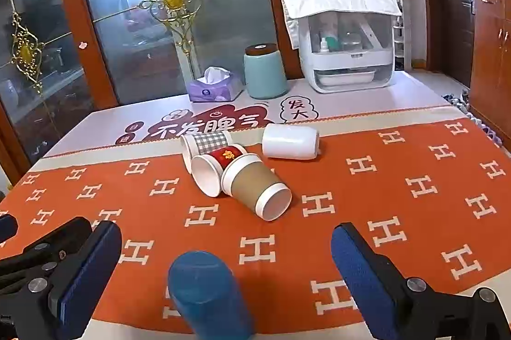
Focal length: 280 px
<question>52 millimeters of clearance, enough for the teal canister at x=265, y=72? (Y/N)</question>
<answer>N</answer>
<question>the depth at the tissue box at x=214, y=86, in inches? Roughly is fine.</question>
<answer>Roughly 31 inches</answer>
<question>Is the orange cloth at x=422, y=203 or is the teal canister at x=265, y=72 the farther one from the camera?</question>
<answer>The teal canister</answer>
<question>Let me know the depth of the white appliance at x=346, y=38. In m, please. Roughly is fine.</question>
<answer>Roughly 0.66 meters</answer>
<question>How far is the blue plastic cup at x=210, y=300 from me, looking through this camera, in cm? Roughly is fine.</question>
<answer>Roughly 20 centimeters</answer>
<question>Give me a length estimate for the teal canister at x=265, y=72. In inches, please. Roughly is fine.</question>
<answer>Roughly 6 inches</answer>
